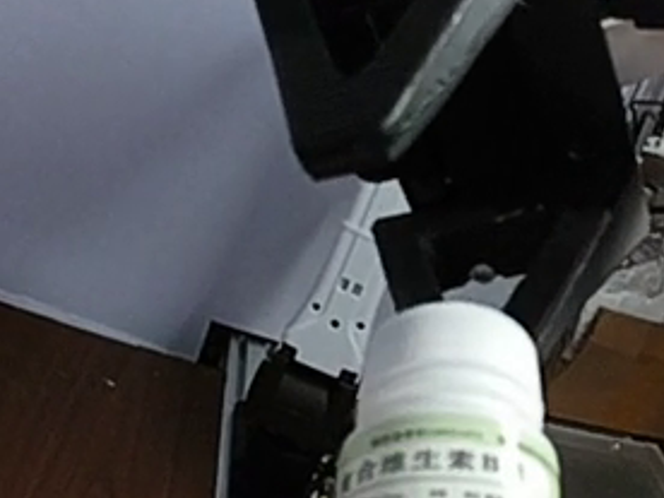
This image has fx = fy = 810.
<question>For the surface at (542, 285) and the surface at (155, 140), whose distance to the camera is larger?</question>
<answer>The surface at (155, 140) is the farther one.</answer>
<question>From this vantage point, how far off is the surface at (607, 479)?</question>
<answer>0.837 m from the camera.</answer>
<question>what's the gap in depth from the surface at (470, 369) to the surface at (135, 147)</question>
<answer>Something like 0.652 m.</answer>
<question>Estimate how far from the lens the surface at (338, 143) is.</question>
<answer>0.109 m, roughly.</answer>
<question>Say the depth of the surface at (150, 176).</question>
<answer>0.766 m or so.</answer>
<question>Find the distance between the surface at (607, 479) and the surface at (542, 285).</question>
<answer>About 0.772 m apart.</answer>
